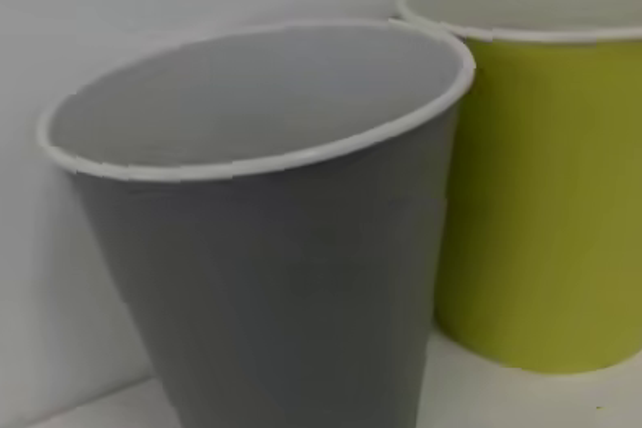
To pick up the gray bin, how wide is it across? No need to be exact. 17 cm
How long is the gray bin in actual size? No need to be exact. 26 cm
